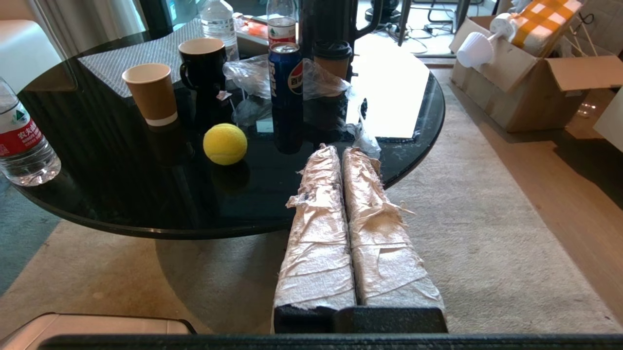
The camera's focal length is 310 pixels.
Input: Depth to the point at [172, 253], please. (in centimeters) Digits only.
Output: 89
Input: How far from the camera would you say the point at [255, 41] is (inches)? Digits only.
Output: 31
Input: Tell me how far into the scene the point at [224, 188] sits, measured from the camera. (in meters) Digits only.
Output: 0.47
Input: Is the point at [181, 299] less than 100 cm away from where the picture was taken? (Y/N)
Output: Y
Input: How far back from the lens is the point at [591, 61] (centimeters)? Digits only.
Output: 116
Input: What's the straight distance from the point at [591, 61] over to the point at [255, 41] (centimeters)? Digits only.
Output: 126
